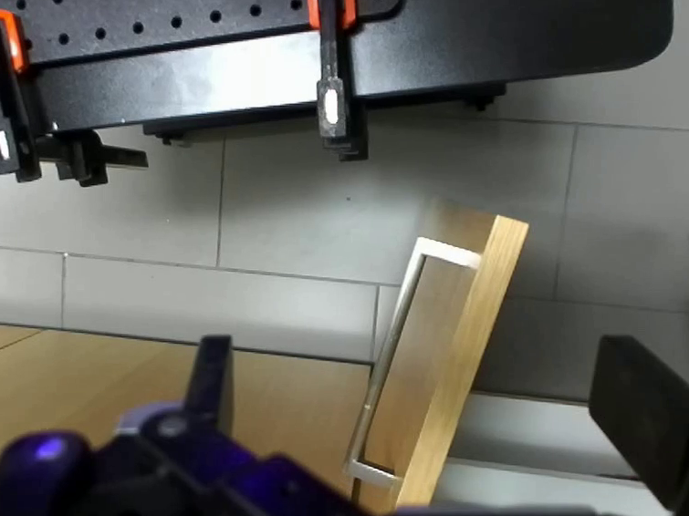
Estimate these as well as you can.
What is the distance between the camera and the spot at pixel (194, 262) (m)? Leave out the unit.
1.403
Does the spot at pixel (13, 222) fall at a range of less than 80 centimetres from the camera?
nope
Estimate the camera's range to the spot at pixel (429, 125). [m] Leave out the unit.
1.353
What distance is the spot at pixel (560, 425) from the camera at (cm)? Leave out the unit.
106.1
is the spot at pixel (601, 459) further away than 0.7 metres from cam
yep
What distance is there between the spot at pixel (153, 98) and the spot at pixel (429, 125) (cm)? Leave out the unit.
96.7
